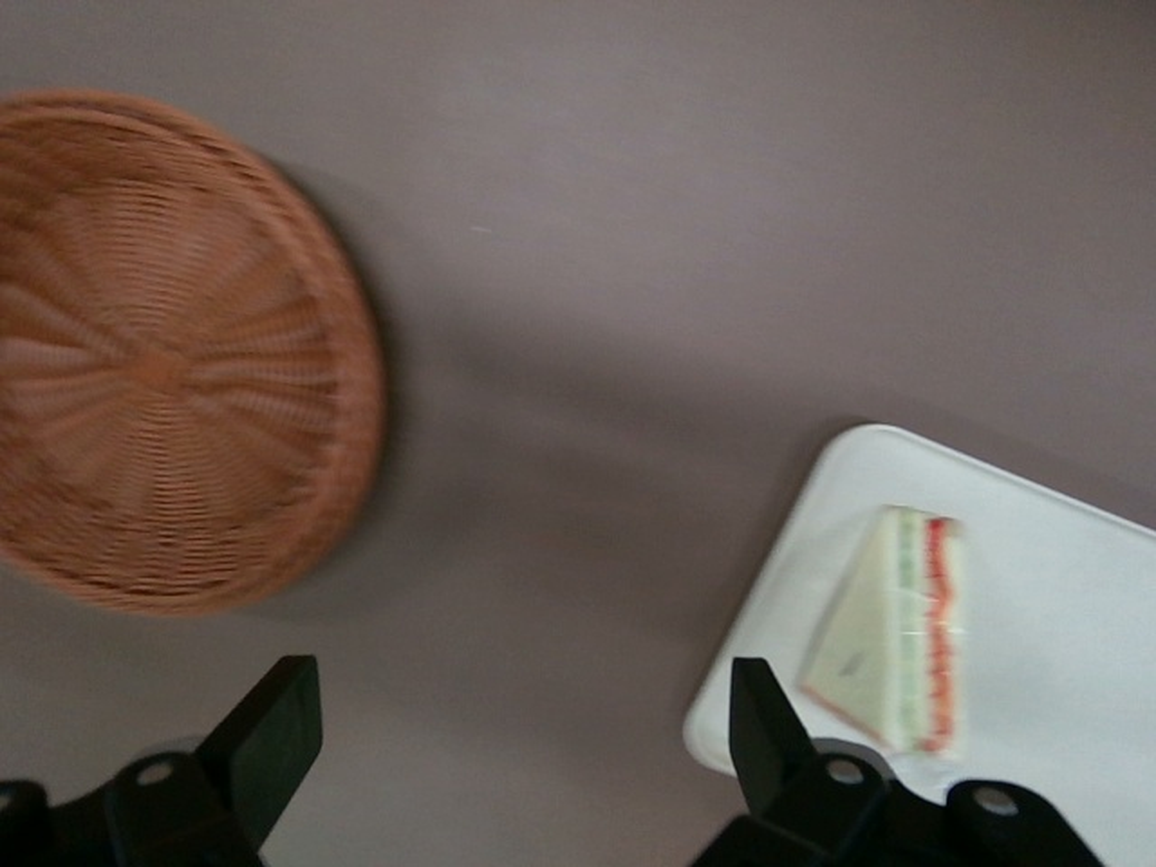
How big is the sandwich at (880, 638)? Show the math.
True size ≈ 13.9 cm
Edge pixels: (879, 743), (882, 510)
Apparent size = √((882 − 879)² + (743 − 510)²) = 233 px
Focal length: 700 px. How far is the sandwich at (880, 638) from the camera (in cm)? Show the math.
Depth = focal length × true size / apparent size = 700 × 13.9 / 233 = 41.8 cm
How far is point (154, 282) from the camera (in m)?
0.412
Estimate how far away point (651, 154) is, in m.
0.393
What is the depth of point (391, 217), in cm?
40.8
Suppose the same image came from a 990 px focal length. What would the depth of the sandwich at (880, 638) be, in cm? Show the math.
Depth = focal length × true size / apparent size = 990 × 13.9 / 233 = 59.1 cm
